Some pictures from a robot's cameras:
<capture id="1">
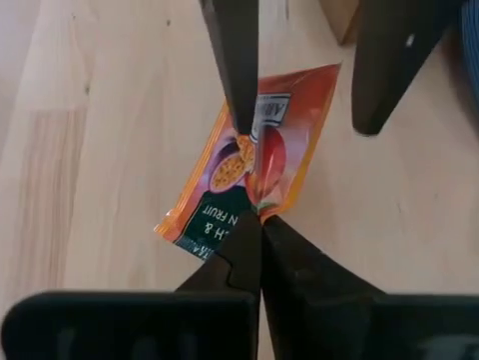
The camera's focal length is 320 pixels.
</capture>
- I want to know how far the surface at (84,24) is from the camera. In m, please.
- Approximately 0.229 meters.
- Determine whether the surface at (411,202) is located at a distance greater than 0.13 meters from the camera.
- Yes.
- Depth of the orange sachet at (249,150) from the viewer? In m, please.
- Approximately 0.117 meters.
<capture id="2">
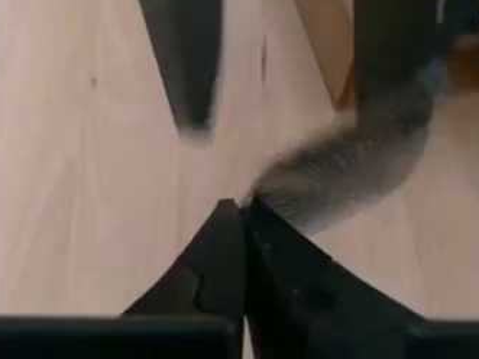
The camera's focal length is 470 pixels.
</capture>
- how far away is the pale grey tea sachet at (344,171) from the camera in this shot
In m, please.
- Approximately 0.109 meters.
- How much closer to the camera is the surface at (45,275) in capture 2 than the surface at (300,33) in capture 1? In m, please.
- 0.045 meters.
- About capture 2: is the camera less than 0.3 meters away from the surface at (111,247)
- Yes.
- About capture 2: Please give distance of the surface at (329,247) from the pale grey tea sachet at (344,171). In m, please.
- Approximately 0.092 meters.
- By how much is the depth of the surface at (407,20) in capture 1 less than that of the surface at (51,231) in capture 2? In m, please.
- 0.105 meters.
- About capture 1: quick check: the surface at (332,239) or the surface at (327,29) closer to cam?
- The surface at (332,239).
